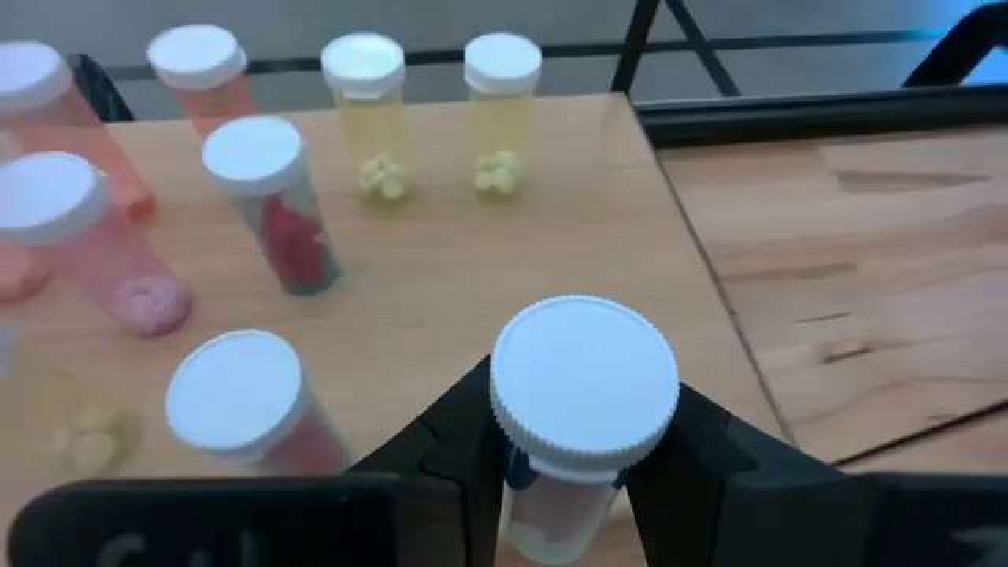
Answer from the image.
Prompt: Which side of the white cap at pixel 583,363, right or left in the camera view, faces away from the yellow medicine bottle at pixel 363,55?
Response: right

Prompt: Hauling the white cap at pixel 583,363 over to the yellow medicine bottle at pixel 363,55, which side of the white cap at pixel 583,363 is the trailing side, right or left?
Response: right

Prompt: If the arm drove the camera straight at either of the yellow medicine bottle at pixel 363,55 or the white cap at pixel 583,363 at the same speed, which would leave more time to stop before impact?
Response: the yellow medicine bottle

